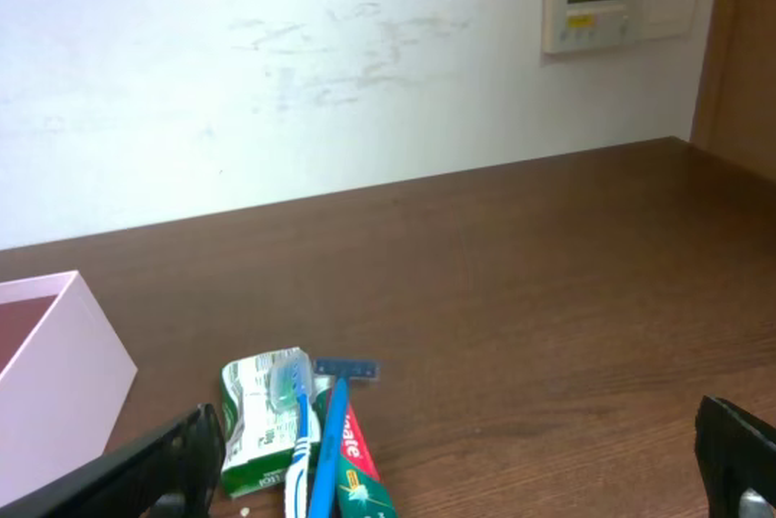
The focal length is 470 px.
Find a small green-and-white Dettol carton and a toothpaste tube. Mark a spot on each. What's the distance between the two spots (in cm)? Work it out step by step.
Small green-and-white Dettol carton: pixel (258, 429), depth ≈ 26.7 cm
Toothpaste tube: pixel (358, 472), depth ≈ 25.3 cm
Gap across the image ≈ 6.2 cm
Depth gap = 26.7 - 25.3 = 1.4 cm
Total distance = sqrt(gap across the image^2 + depth gap^2) = sqrt(6.2^2 + 1.4^2) = 6.4 cm
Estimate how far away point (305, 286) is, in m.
0.439
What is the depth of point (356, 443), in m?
0.267
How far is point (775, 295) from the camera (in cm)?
38.5
